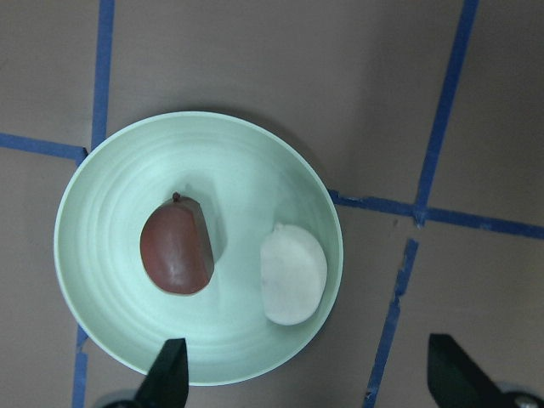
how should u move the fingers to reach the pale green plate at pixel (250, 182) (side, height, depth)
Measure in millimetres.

left: 31 mm / up: 60 mm / forward: 131 mm

